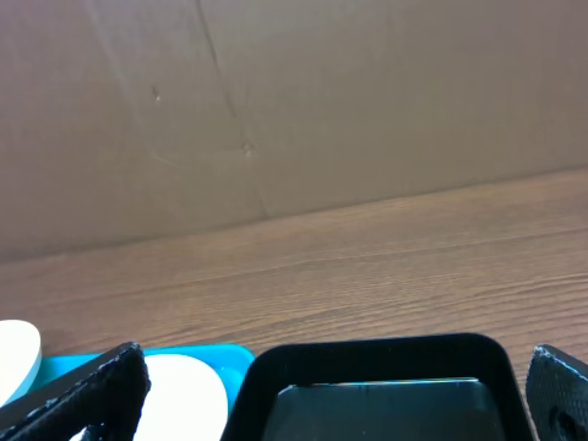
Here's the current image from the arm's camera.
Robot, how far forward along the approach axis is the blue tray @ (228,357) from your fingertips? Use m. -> 0.204 m
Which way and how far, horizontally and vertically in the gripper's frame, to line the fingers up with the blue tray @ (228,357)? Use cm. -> left 9.8 cm and down 19.4 cm
